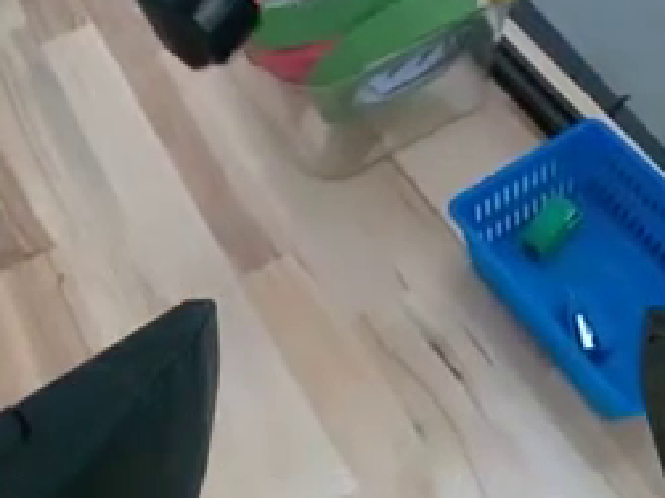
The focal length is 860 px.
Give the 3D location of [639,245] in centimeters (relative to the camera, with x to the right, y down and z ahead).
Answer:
(18.6, -0.3, 51.6)

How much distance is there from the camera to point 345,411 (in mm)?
489

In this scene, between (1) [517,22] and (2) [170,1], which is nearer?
(2) [170,1]

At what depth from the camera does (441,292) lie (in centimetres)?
52.2

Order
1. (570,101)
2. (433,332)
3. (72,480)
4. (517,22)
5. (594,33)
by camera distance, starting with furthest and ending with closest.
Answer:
(594,33)
(517,22)
(570,101)
(433,332)
(72,480)

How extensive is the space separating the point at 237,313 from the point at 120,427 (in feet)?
1.49

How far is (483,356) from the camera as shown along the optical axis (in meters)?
0.50

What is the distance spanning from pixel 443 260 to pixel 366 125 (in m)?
0.10

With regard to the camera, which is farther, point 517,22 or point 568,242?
point 517,22

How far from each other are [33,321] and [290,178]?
0.18m

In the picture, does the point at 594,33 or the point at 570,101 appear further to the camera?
the point at 594,33

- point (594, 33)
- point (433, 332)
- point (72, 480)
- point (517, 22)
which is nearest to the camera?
point (72, 480)

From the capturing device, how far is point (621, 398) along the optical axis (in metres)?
0.43

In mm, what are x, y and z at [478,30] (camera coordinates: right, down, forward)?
(89, -134, 517)

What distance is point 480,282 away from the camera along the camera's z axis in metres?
0.52

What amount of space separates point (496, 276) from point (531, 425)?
3.25 inches

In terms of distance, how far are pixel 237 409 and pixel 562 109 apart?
0.29 meters

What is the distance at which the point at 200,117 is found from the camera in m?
0.61

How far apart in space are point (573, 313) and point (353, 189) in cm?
16.1

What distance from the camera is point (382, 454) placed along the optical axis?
1.558 feet

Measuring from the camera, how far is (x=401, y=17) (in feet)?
1.59

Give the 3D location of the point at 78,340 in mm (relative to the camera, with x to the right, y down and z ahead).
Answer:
(-153, 54, 527)

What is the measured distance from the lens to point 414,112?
1.884 ft
